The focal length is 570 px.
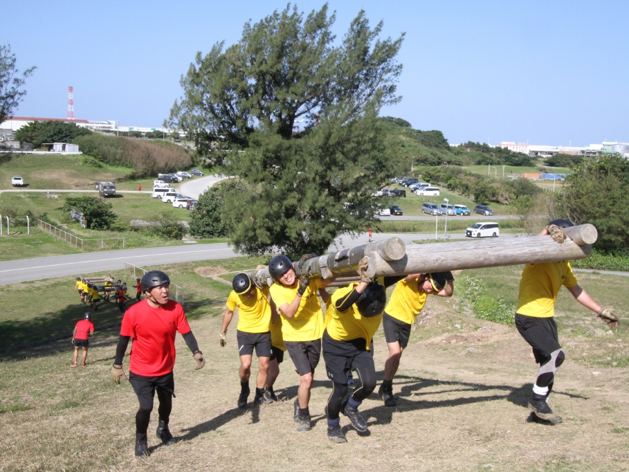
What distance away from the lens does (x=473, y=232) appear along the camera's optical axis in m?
46.6

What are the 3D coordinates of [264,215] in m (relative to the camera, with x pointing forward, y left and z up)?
(22.09, 1.93, 0.79)

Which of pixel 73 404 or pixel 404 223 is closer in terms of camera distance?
pixel 73 404

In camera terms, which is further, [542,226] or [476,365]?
[542,226]

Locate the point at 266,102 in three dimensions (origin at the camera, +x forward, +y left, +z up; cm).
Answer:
(2324, 197, 542)

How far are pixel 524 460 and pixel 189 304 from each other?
69.8 ft

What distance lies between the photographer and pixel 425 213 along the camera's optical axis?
61.2 metres

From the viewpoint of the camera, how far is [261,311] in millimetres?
8036

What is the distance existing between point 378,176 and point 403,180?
7.59 ft

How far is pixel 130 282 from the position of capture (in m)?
29.5

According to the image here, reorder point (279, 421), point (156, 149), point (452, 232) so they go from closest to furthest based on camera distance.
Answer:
point (279, 421)
point (452, 232)
point (156, 149)

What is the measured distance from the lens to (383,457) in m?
5.81

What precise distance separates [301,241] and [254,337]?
15665mm

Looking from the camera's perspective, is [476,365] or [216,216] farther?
[216,216]

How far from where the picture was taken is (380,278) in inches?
273

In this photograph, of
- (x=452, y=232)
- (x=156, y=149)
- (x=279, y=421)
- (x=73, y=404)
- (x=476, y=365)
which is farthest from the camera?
(x=156, y=149)

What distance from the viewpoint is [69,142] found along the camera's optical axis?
80281 mm

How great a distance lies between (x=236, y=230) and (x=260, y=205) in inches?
56.0

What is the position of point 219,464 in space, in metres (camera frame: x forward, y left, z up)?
(5.97, 1.00, -2.38)

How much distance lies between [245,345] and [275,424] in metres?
1.28

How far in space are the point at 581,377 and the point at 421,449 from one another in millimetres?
4304

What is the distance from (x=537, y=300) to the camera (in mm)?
6446

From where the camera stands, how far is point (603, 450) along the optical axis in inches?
217
